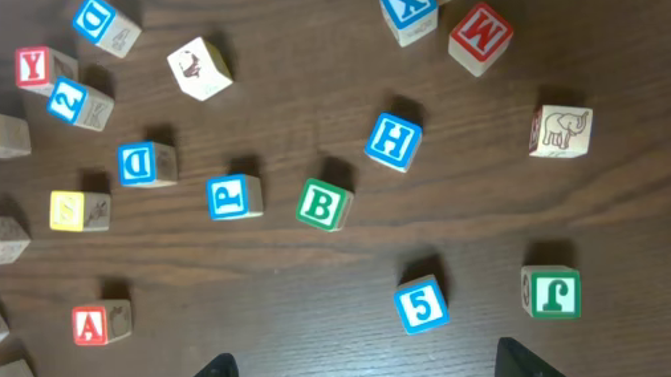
left or right: which way does the yellow block at 65,201 go to reach the green block at 325,199?
Answer:
right
Measured from the yellow block at 65,201, is the blue-edged block at 395,134 up or down in the camera frame?
Answer:
up
Compared to the blue-edged block at 395,134, does the yellow block at 65,201 lie to the left or the right in this wrist-camera image?
Answer:
left
is a 10 mm opening between the fingers too small for the green block at 325,199?
Answer:
yes
